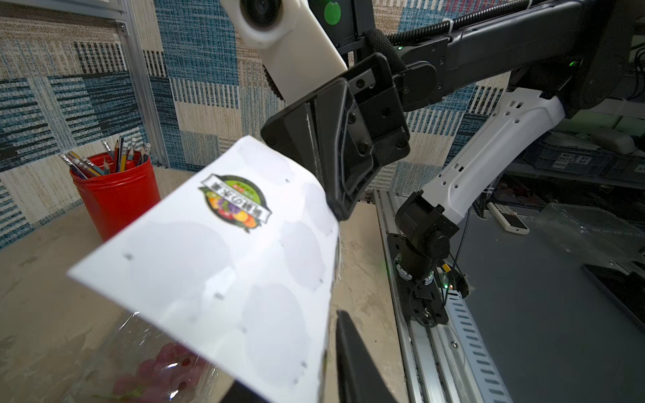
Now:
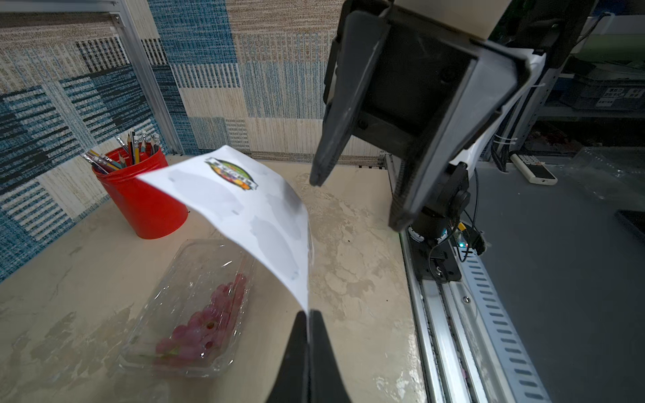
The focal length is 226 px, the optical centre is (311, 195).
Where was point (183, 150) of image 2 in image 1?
[169, 163]
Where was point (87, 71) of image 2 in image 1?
[80, 71]
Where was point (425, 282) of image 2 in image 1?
[413, 323]
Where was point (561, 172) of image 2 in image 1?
[531, 223]
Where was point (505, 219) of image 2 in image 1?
[486, 264]
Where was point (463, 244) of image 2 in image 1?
[447, 285]
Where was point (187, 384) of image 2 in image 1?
out of view
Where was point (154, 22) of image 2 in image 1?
[159, 36]
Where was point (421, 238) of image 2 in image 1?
[409, 276]
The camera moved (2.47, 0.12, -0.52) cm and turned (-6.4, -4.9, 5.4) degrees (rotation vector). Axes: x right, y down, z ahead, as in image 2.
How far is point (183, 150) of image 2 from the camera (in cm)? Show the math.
Same point in image 1: (169, 163)
Lens distortion: small
Without the rotation = (169, 163) rotated by (6.4, 4.9, -5.4) degrees = (189, 151)
Shift in x = 189 − 183 = 6 px, too small to triangulate
Depth ≈ 82.8 cm
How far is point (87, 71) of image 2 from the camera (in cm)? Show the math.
Same point in image 1: (80, 71)
Lens distortion: small, but non-square pixels can throw off triangulation
Depth ≈ 54.7 cm
